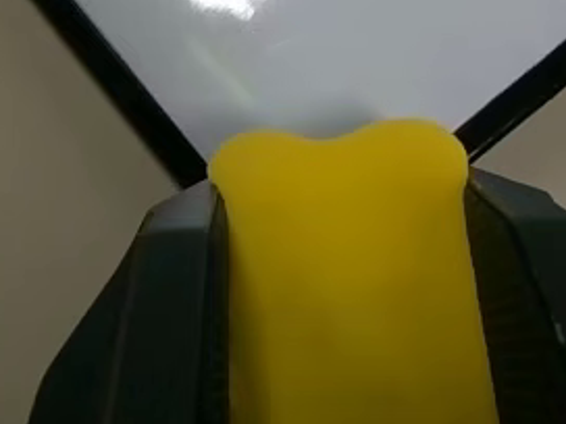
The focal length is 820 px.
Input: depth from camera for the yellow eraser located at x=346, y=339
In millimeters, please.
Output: Around 86 mm
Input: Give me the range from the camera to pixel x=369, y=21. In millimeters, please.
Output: Around 102 mm
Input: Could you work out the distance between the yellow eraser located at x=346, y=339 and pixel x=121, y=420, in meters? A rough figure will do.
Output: Around 0.03 m
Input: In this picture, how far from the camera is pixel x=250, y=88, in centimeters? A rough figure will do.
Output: Around 10 cm
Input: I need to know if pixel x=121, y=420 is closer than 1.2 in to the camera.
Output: No
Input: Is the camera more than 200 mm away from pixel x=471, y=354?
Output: No
